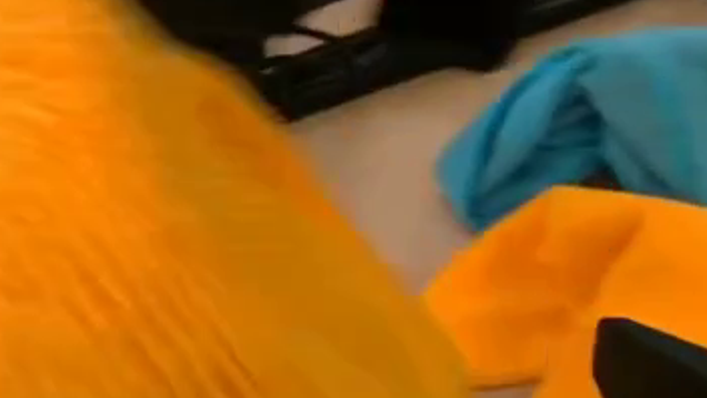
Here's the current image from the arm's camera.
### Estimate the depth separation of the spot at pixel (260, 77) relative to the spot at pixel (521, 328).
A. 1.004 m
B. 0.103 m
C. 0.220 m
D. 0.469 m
C

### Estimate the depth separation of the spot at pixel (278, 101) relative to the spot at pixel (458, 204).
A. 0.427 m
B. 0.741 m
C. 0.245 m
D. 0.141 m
D

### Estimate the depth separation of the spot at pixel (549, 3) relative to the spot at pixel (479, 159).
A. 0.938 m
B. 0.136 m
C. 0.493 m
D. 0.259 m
B

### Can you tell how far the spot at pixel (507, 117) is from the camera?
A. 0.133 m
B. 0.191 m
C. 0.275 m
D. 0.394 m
D

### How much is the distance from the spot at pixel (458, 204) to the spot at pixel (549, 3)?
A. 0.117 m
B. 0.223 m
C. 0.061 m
B

